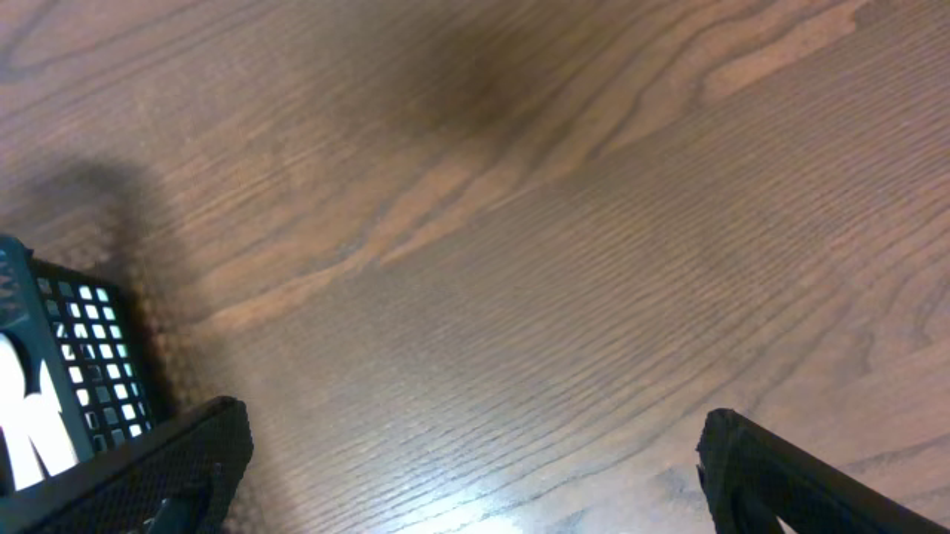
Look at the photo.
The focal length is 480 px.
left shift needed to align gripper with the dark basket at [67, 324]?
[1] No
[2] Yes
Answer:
2
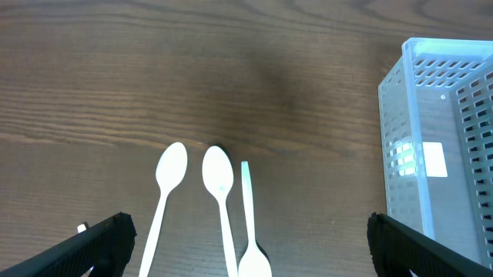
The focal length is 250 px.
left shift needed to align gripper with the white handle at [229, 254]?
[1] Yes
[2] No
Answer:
1
